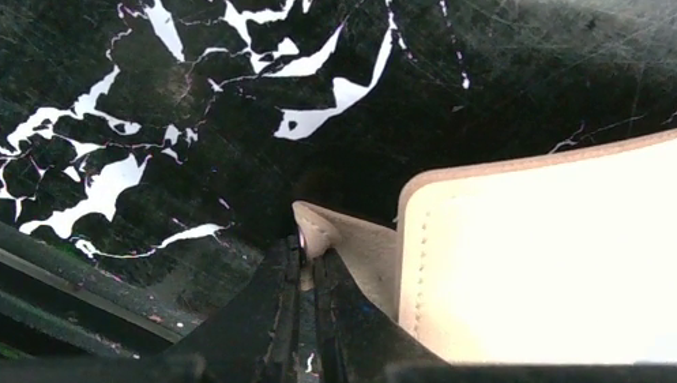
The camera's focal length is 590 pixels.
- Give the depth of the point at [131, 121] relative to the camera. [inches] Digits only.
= 5.1
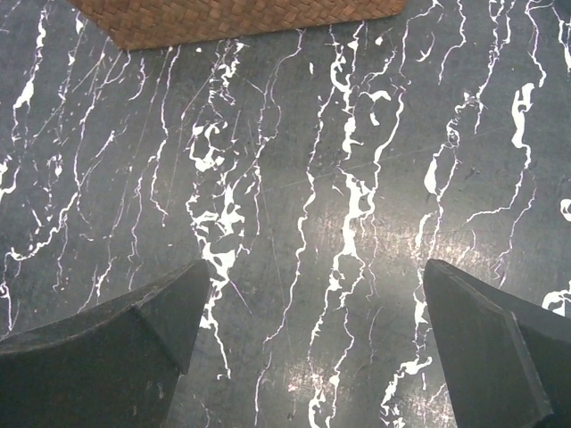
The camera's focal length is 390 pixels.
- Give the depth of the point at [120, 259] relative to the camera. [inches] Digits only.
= 13.0
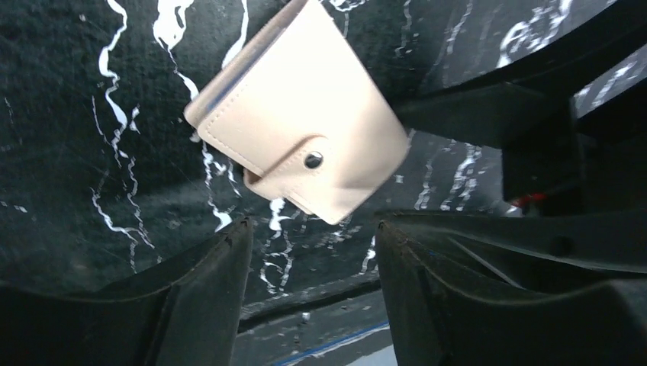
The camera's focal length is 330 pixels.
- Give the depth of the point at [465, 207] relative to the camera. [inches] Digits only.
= 12.6
